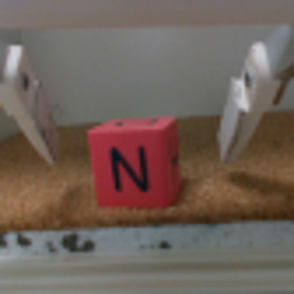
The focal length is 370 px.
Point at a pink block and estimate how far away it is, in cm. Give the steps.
Location: (134, 166)
Edge pixels: (132, 122), (137, 206)
Span in the image = √((137 − 132)² + (206 − 122)²) = 84 px
Physical span ≈ 3.5 cm
Depth = focal length × physical span / span in the image = 370 × 3.5 / 84 = 15.4 cm
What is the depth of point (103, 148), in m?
0.153
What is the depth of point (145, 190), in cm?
15.2
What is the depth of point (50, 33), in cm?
41.4
